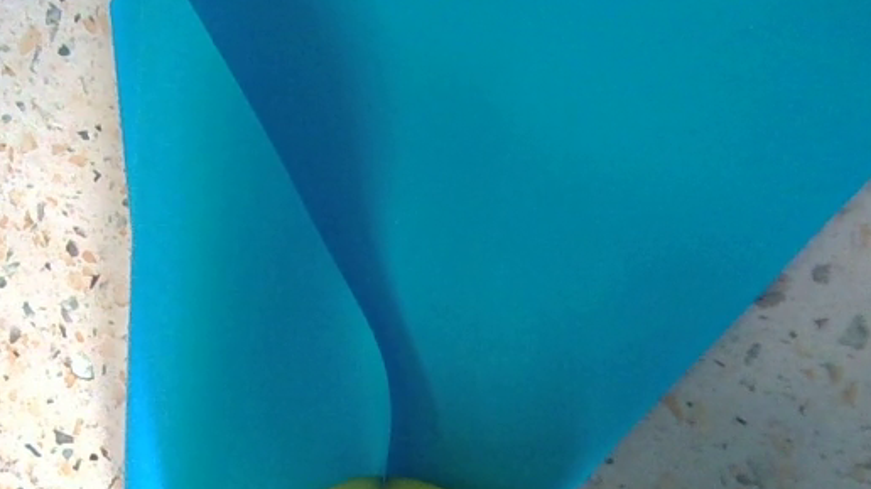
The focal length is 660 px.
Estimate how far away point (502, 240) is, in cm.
8.3
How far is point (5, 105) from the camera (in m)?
0.112
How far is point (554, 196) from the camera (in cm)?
8.1
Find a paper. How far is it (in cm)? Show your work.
Location: (561, 110)
Edge pixels: (134, 224), (821, 224)
Size in the image = 821 - 134 = 687 px
True size ≈ 9.0 cm
Distance from the camera = focal length * true size / size in the image = 660 * 9.0 / 687 = 8.6 cm
